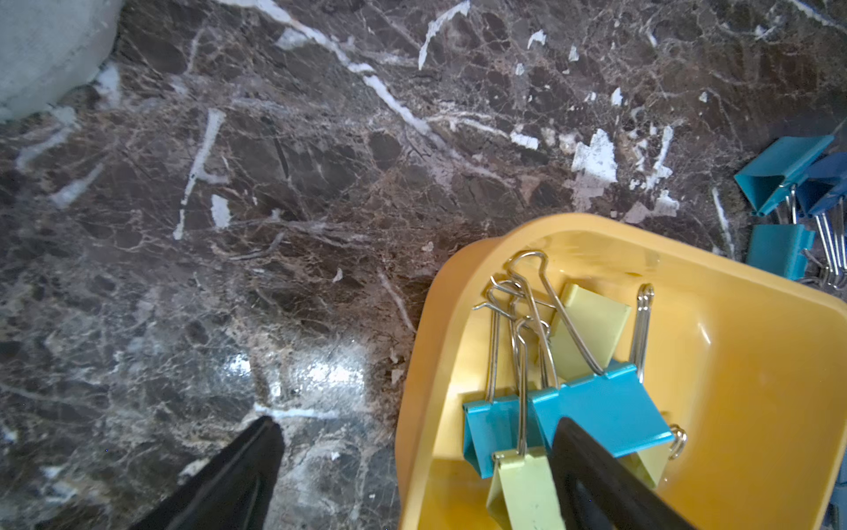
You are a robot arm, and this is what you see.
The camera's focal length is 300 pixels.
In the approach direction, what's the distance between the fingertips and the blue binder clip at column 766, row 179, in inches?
To be level with the blue binder clip at column 766, row 179, the gripper must still advance 5.7 inches.
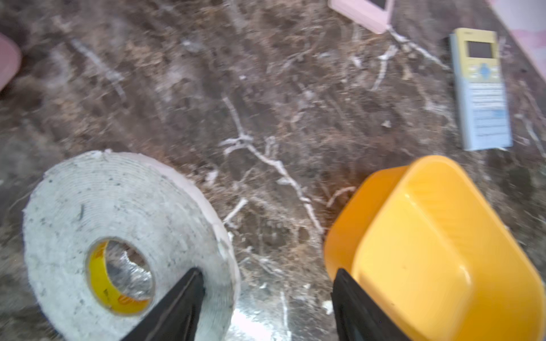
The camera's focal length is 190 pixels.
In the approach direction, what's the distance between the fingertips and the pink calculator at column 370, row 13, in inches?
To be level with the pink calculator at column 370, row 13, the gripper must still advance 8.7 inches.
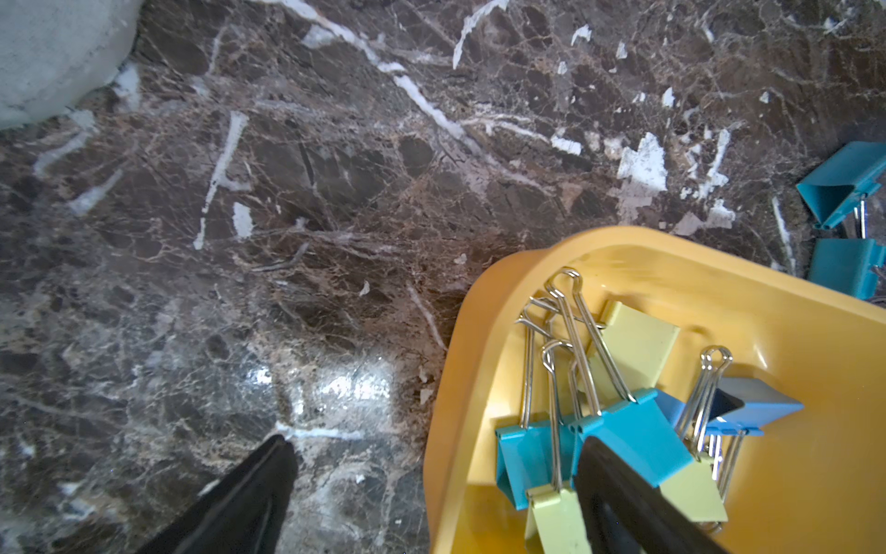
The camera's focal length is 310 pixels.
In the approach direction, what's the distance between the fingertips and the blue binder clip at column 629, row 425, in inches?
To be level with the blue binder clip at column 629, row 425, the gripper must still advance 1.3 inches.
